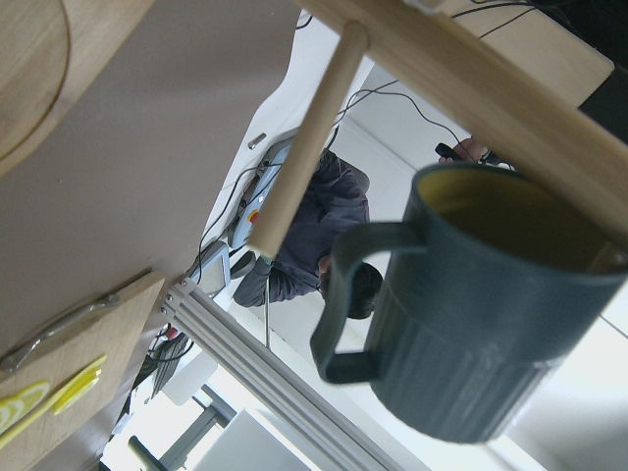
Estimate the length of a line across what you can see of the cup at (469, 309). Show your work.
Real size ≈ 8.6 cm
Endpoints: (359, 226), (549, 369)
Apparent size = √((549 - 359)² + (369 - 226)²) = 238 px
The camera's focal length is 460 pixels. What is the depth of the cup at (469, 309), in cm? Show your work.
Distance = focal length × real size / apparent size = 460 × 8.6 / 238 = 16.6 cm
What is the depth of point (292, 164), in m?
0.136
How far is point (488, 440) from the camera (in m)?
0.191
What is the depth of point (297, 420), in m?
0.575
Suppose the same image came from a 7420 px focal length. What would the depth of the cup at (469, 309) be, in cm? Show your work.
Distance = focal length × real size / apparent size = 7420 × 8.6 / 238 = 268.1 cm
